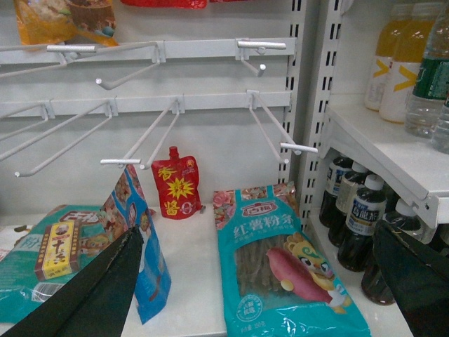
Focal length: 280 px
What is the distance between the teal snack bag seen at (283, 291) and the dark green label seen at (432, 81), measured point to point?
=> approx 37.7 cm
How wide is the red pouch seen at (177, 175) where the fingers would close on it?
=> My estimate is 9.4 cm.
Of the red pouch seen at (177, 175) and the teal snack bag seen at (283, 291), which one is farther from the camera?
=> I think the red pouch.
